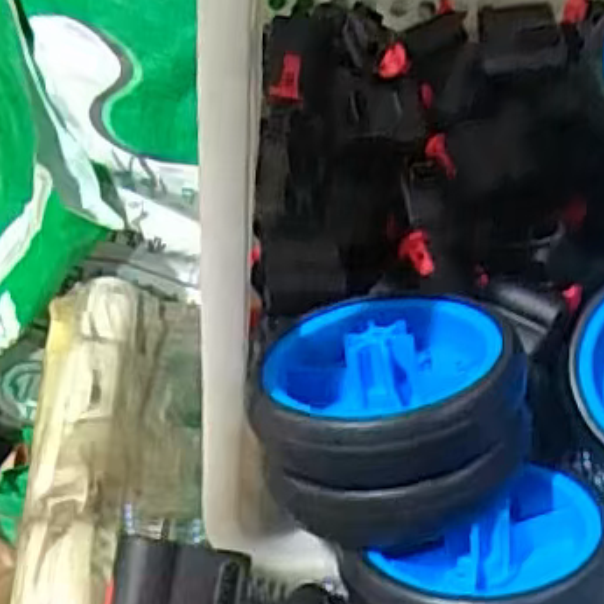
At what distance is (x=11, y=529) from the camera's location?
720 mm

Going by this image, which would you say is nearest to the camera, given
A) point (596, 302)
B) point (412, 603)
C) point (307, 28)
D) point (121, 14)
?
point (412, 603)

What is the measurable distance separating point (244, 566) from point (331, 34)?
0.325 m

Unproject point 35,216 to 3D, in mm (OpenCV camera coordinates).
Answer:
(-184, -59, 719)

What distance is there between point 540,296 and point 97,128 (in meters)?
0.354

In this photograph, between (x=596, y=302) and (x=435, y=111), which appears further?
(x=435, y=111)

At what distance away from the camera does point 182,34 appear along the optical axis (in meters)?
0.702

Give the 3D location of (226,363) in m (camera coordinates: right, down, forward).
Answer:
(-0.034, 0.028, 0.460)

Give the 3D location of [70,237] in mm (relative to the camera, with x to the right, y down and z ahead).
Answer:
(-155, -43, 698)

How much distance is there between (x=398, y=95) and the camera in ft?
2.099

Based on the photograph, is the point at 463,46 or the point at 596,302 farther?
the point at 463,46

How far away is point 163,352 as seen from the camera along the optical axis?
0.689 meters

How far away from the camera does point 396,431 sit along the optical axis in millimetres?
429

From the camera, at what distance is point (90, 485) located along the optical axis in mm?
548

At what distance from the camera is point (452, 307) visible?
522mm

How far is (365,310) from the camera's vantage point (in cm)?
53.2

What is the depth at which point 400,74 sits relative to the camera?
61.1 cm

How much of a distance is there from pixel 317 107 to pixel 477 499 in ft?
0.995

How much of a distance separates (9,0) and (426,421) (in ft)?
1.723

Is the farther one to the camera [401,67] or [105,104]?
[105,104]

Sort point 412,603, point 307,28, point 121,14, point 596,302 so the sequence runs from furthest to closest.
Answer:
point 121,14 → point 307,28 → point 596,302 → point 412,603

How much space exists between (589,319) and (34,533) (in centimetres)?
31.7

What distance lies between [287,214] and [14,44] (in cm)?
30.4
